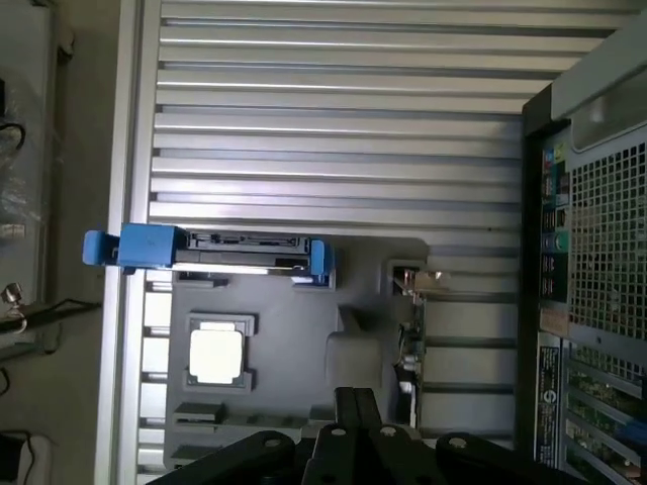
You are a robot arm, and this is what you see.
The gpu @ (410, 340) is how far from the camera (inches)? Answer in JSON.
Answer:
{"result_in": 10.8}
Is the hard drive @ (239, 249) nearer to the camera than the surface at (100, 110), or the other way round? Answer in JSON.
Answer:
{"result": "hard drive @ (239, 249)"}
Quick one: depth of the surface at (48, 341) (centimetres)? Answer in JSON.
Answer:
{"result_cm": 116.5}
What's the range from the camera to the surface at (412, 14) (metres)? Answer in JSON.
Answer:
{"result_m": 0.358}
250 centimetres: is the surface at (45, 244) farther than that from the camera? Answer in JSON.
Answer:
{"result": false}
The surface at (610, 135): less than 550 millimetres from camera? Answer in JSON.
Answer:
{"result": true}
